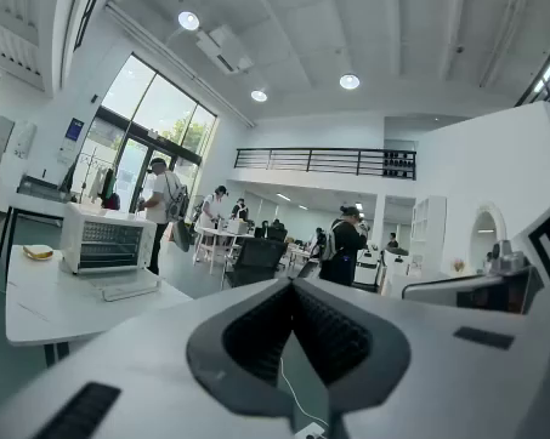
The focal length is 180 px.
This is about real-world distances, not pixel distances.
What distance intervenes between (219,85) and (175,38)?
1.987 m

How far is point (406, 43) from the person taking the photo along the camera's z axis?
2658mm

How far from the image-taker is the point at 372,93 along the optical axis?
4.468 m

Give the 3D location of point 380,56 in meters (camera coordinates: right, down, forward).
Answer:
(2.768, -4.216, 3.212)

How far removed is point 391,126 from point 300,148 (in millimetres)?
3143

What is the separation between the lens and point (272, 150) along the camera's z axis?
608.1cm

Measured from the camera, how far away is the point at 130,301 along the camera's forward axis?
2.122 feet

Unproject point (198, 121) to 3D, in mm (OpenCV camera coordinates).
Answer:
(-2624, -3184, 5392)

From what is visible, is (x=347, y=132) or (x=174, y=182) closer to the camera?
(x=174, y=182)

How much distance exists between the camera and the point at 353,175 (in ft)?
16.310

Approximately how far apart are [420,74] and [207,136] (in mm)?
7146

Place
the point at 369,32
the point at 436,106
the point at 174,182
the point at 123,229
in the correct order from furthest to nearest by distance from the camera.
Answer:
the point at 436,106
the point at 369,32
the point at 174,182
the point at 123,229

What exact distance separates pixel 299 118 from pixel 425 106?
168.97 inches

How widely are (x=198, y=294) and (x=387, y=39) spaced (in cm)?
655.7

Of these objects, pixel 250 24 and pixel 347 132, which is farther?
pixel 347 132

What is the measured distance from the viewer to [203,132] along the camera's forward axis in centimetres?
567.5

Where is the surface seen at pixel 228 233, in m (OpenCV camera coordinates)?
(-0.896, 0.282, 3.583)

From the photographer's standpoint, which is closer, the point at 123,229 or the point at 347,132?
the point at 123,229

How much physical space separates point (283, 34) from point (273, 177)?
4.251m

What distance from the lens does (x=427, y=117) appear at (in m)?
4.092

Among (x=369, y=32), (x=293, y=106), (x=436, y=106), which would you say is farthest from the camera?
(x=293, y=106)

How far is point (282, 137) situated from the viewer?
6013mm

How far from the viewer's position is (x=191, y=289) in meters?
2.521
